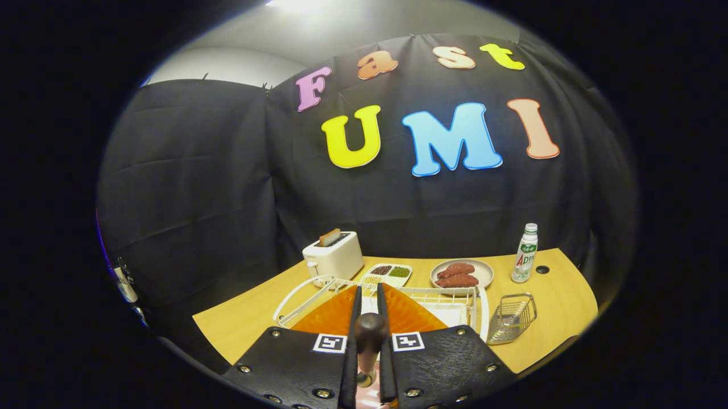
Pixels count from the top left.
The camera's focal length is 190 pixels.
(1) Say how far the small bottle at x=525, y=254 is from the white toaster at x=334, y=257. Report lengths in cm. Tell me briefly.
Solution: About 54.1 centimeters apart.
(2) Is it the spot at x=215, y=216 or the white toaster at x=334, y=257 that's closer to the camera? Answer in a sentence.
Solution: That would be the white toaster at x=334, y=257.
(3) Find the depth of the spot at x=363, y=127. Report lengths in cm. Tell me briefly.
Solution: 74.0 centimeters or so.
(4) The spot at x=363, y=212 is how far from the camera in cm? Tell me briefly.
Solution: Somewhere near 80.9 centimeters.
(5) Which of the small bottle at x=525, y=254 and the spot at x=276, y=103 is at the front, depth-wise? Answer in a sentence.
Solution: I'd say the small bottle at x=525, y=254.
